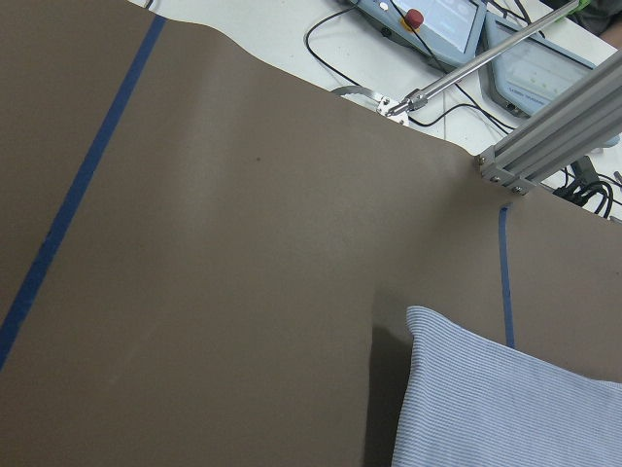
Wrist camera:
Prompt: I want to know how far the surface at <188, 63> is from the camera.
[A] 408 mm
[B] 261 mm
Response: A

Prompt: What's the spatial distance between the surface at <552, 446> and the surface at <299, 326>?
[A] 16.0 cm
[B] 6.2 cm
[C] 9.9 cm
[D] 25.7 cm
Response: D

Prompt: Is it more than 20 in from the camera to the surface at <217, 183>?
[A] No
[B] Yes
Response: A

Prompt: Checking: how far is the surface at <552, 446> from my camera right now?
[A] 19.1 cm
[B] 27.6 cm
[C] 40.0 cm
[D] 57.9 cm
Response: C

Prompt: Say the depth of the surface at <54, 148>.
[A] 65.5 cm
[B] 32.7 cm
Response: B

